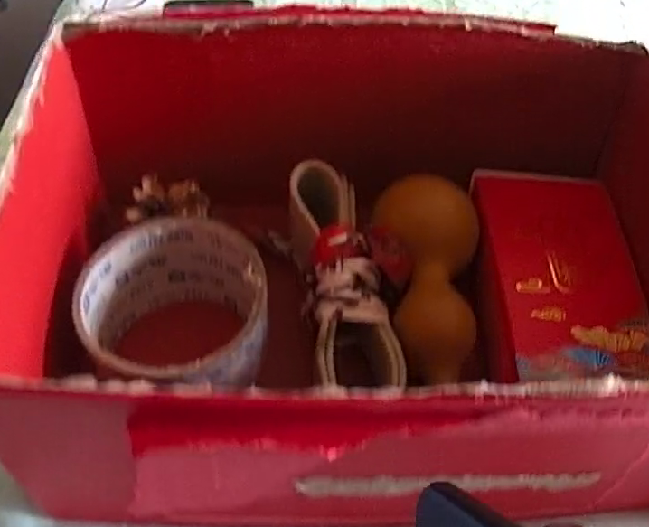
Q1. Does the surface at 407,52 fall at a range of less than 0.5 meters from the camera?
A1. Yes

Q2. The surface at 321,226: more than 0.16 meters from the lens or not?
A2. Yes

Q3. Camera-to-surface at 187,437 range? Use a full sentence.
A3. The surface at 187,437 has a depth from the camera of 0.181 meters.

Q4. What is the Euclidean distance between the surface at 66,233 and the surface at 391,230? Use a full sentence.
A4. A string stretched from the surface at 66,233 to the surface at 391,230 would measure 0.154 meters.

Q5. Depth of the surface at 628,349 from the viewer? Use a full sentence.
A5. The estimated depth of the surface at 628,349 from the camera is 0.294 meters.

